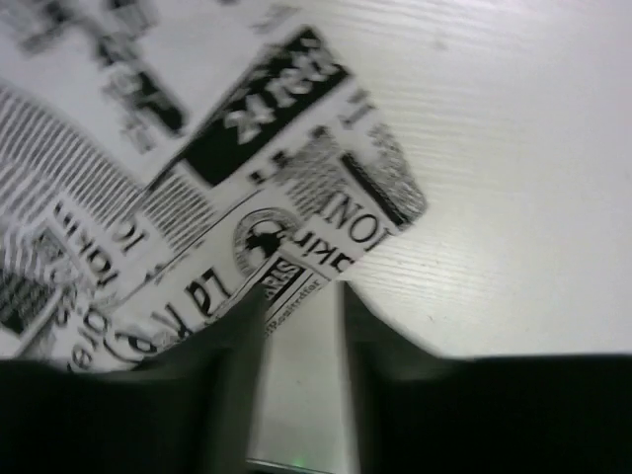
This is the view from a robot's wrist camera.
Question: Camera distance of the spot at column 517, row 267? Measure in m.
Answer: 0.227 metres

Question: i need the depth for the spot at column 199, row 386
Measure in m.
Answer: 0.077 metres

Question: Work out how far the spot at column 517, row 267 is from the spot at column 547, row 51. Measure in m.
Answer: 0.114 metres

